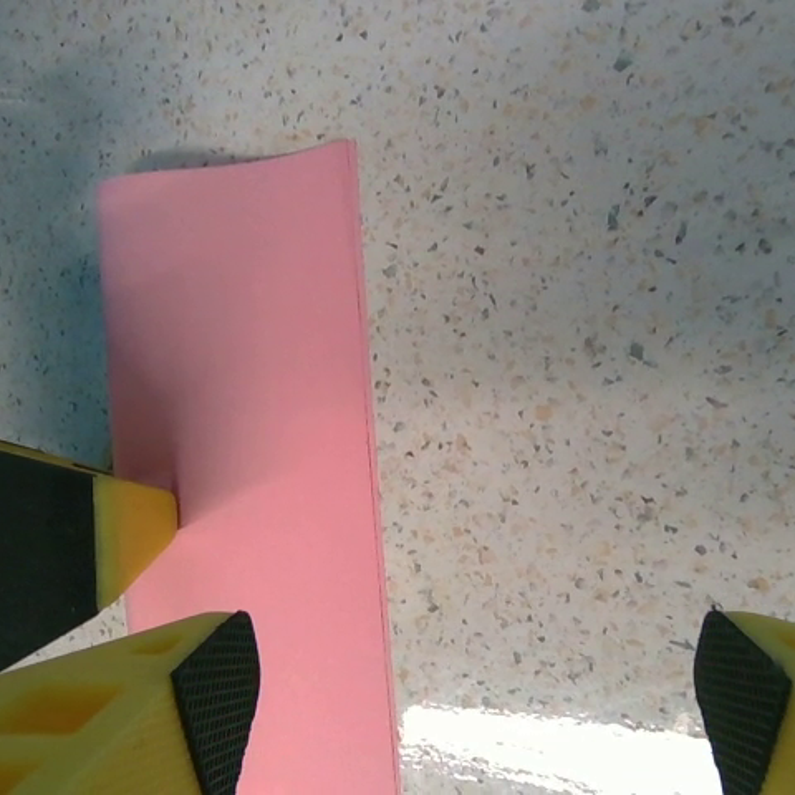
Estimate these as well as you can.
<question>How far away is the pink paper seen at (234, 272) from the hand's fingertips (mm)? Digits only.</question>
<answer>156</answer>
